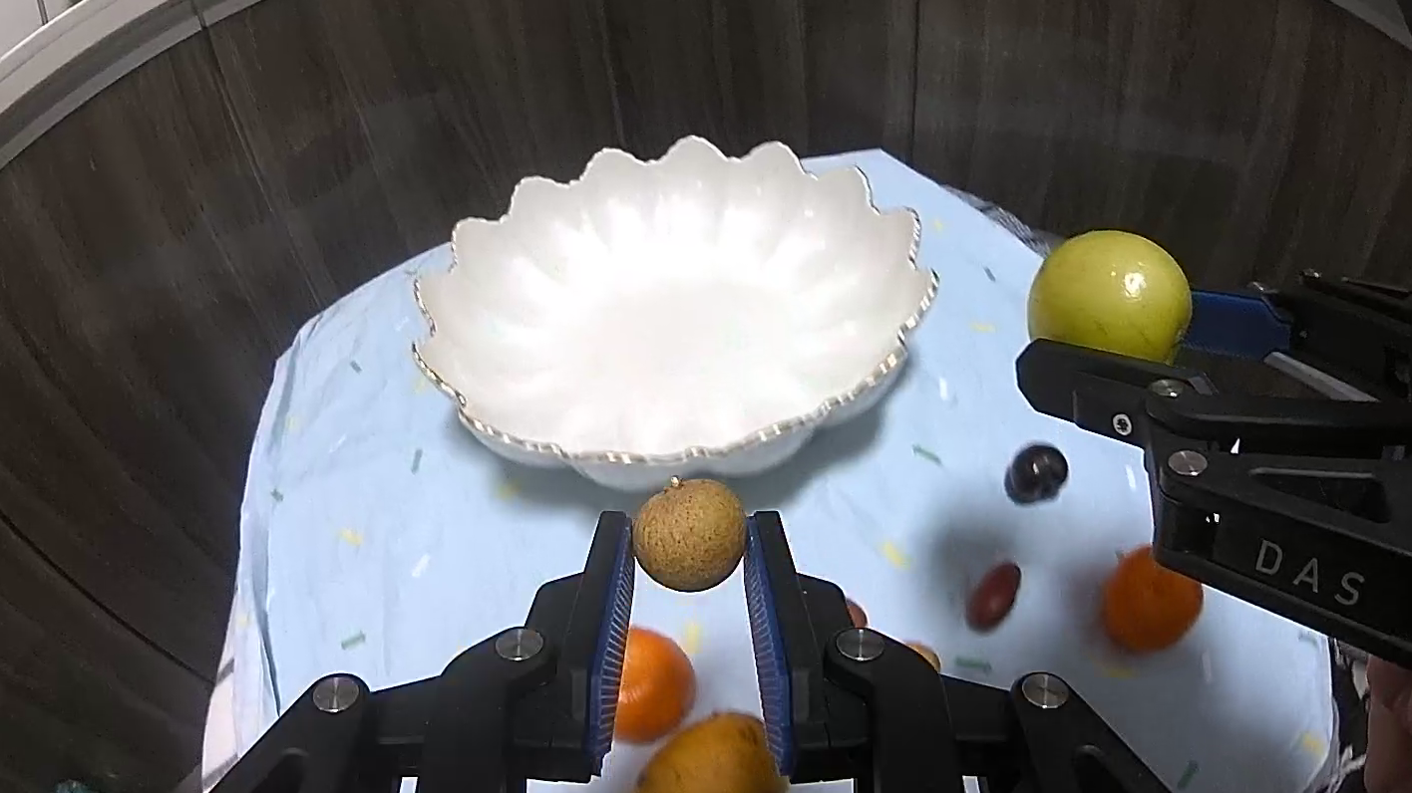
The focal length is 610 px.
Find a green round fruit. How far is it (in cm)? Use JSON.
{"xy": [1113, 293], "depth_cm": 11.8}
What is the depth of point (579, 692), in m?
0.068
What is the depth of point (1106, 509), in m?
0.244
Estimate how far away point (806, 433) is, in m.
0.242
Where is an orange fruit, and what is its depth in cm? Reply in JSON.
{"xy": [658, 674], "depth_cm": 19.8}
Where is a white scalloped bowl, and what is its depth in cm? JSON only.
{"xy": [686, 311], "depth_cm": 38.4}
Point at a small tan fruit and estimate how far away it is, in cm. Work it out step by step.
Location: (692, 526)
Opposite edges: (689, 480), (689, 591)
Size in the image = 591 − 480 = 111 px
Physical size ≈ 2.1 cm
Depth = focal length × physical size / size in the image = 610 × 2.1 / 111 = 11.5 cm
